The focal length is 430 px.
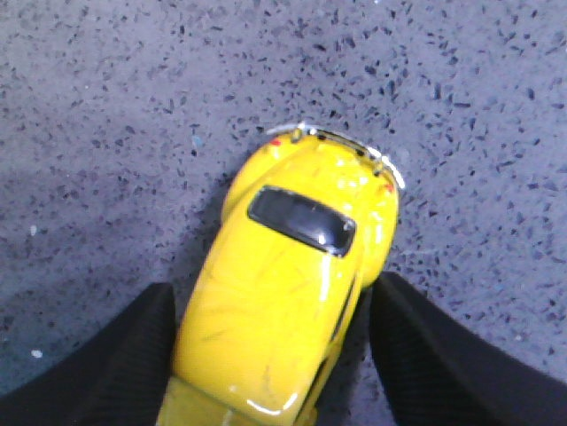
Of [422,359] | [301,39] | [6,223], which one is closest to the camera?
[422,359]

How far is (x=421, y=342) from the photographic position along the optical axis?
3.43 inches

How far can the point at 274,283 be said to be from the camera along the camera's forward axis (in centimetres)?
10.1

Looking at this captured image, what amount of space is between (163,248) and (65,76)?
0.070 meters

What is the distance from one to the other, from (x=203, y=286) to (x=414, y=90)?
0.086 meters

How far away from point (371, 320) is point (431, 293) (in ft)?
0.090

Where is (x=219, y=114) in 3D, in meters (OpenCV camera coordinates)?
(-0.022, -0.027, 0.147)

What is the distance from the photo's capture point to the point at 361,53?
13.8 cm

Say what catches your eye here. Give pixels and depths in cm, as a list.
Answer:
- yellow beetle (283, 294): 10.1 cm

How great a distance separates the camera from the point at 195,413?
0.103 meters

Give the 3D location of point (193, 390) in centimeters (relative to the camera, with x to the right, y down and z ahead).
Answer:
(-2.1, 4.6, 10.3)

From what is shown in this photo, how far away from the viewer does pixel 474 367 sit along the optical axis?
0.242 feet

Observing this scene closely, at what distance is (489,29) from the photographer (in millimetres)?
131

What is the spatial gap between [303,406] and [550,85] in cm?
11.3

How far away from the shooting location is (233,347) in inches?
3.93

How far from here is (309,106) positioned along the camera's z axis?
141 mm

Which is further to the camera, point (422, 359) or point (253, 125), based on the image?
point (253, 125)

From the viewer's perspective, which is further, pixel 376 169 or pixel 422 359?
pixel 376 169
